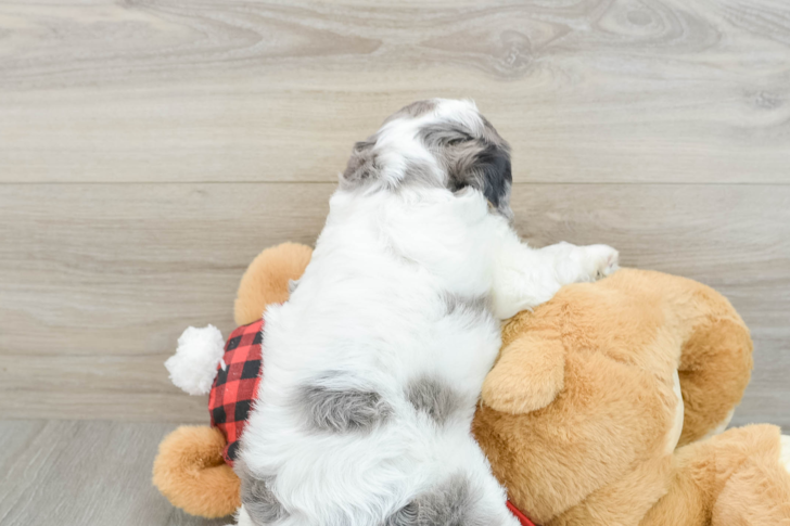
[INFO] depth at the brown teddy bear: 0.497 m
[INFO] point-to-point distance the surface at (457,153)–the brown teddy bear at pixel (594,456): 0.175 m
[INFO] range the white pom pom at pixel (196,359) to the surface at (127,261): 0.117 m
